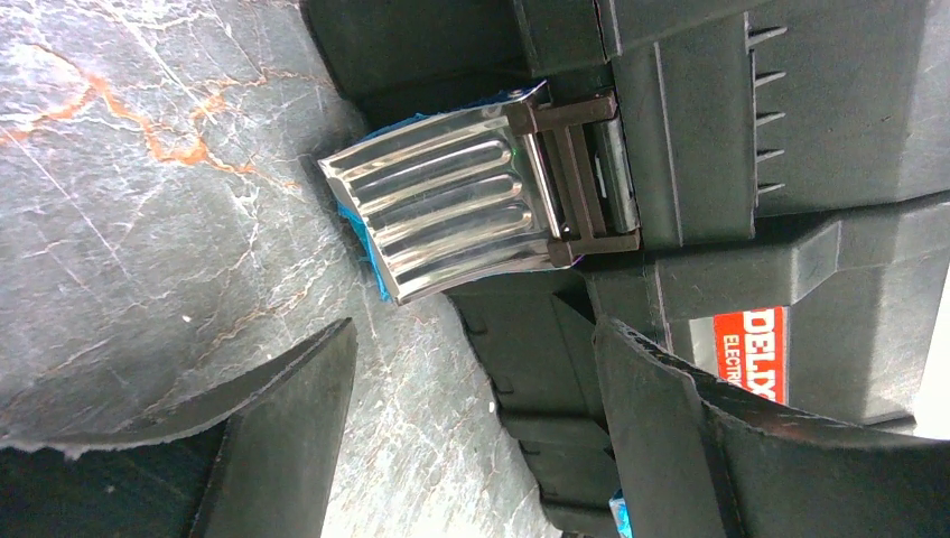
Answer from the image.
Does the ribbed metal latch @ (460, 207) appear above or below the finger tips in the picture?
above

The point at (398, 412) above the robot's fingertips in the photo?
no

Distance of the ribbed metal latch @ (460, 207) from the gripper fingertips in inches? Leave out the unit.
1.7

